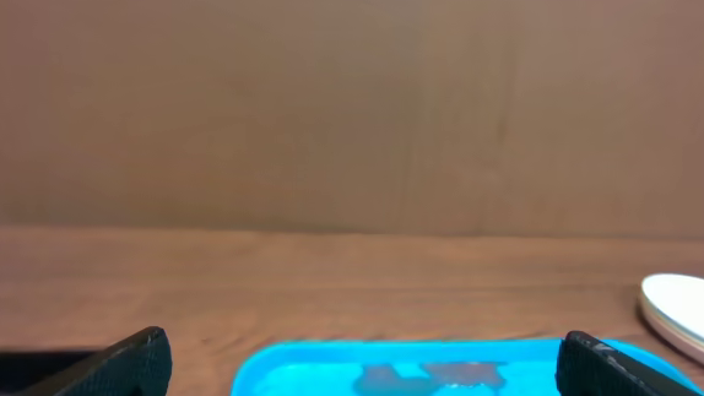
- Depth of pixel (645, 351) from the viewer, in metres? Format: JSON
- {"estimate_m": 0.389}
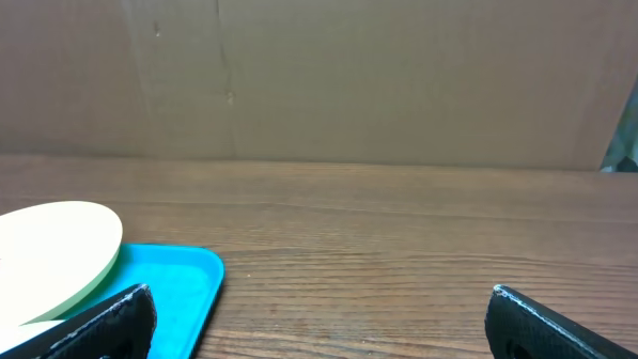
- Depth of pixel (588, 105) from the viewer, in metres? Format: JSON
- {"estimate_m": 0.553}
